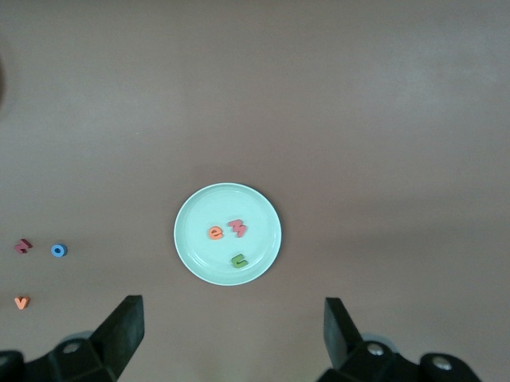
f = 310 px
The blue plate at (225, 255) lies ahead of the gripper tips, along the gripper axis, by 42.7 cm.
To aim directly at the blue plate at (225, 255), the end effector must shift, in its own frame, down.
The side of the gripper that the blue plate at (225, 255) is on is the left.
